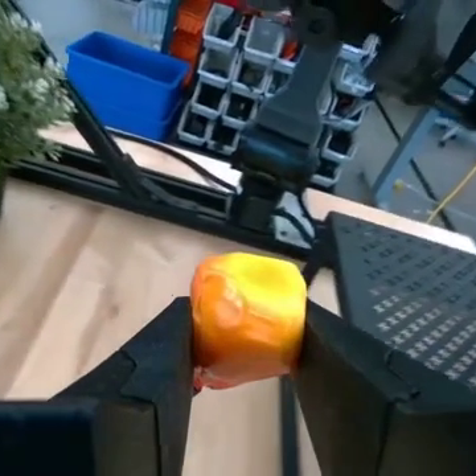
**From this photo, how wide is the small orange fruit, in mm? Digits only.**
23

